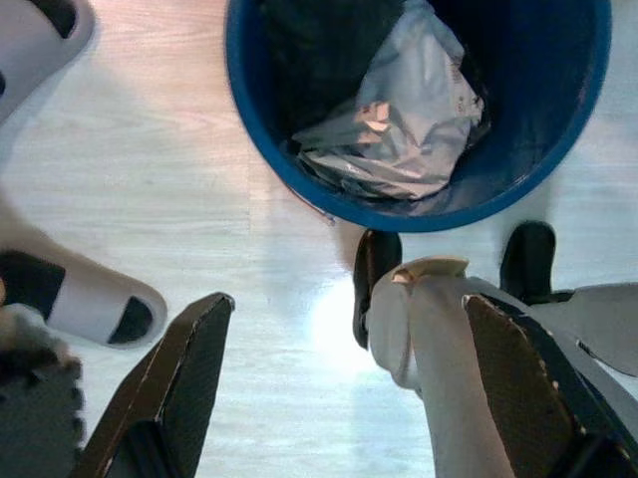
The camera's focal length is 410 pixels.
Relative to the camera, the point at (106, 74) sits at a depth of 58.2 cm.
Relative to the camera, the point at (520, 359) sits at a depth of 8.4 cm.
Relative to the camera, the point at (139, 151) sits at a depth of 59.5 cm.
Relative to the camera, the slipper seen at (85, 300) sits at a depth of 55.6 cm.
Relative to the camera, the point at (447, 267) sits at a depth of 32.2 cm.
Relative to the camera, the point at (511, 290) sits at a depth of 58.1 cm.
